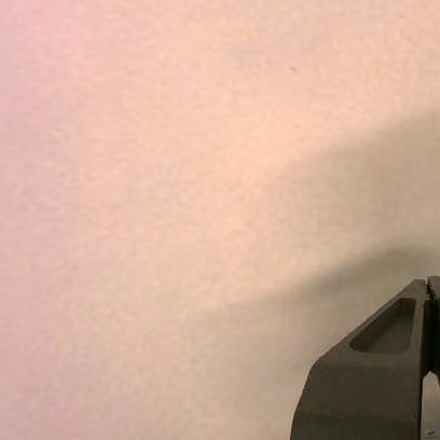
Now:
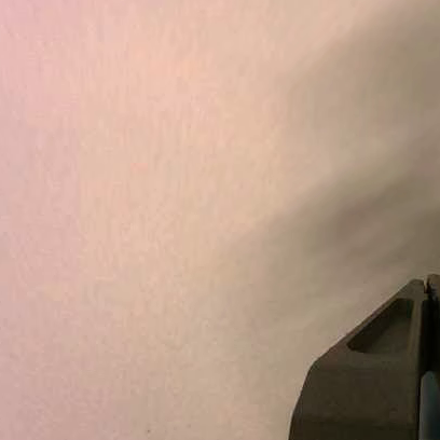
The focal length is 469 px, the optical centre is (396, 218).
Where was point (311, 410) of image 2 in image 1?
on the gripper
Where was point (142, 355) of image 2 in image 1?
[221, 418]
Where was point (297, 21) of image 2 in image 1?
out of view
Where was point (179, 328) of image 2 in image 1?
[267, 399]
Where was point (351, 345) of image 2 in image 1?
on the gripper
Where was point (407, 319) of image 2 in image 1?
on the gripper
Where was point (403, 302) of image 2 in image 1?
on the gripper
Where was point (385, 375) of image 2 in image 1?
on the gripper
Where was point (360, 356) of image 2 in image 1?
on the gripper
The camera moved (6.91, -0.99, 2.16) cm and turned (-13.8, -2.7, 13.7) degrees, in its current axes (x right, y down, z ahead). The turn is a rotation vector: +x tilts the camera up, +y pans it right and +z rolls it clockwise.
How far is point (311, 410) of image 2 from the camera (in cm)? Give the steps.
Match in image 1: it moves with the camera, so can't triangulate
Estimated depth ~ 7.1 cm
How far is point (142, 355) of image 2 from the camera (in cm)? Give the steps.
Match in image 1: (221, 418)
Lens distortion: small
Corrected for the turn = (221, 418) rotated by (13.8, 2.7, -13.7) degrees = (292, 323)
Disparity in x = 292 - 142 = 150 px
Pixels from centre = 292 - 396 = -104 px
Depth = (focal length * move right - pixels from centre * move ahead) / disparity = (469 * 6.91 - (-104) * 2.16) / 150 = (3240.79 - (-224.64)) / 150 = 3465.43 / 150 = 23.1 cm
